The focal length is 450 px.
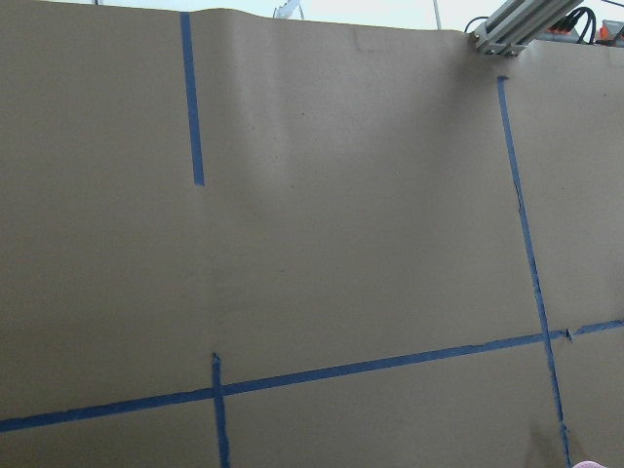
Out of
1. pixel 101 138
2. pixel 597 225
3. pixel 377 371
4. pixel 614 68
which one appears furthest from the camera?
pixel 614 68

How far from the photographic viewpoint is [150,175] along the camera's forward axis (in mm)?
452

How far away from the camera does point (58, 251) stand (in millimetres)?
417

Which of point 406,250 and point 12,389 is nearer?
point 12,389

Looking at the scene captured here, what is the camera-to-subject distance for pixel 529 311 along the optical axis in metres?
0.555

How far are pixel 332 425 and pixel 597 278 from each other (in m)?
0.401

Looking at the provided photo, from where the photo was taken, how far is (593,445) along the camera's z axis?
21.66 inches

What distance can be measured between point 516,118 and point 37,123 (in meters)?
0.557

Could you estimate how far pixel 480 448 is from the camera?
50.7 centimetres

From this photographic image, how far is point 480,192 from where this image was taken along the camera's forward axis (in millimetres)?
562

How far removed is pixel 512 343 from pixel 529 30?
1.254ft

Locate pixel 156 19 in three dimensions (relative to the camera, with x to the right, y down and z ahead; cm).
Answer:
(-16.5, -23.0, 47.8)

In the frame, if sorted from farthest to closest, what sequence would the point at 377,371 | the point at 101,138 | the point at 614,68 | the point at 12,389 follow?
the point at 614,68
the point at 377,371
the point at 101,138
the point at 12,389

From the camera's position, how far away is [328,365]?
47.2 cm

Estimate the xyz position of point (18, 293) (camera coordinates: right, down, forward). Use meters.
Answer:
(-0.262, 0.051, 0.402)

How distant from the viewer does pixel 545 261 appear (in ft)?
1.882

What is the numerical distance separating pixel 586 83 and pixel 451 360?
447 mm

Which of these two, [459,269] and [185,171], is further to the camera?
[459,269]

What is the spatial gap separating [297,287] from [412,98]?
27.3 cm

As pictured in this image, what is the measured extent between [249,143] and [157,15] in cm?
16.6

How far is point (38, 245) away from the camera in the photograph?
0.413m

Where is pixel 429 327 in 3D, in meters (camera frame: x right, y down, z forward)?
(0.132, 0.102, 0.512)

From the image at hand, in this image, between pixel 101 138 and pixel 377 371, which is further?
pixel 377 371
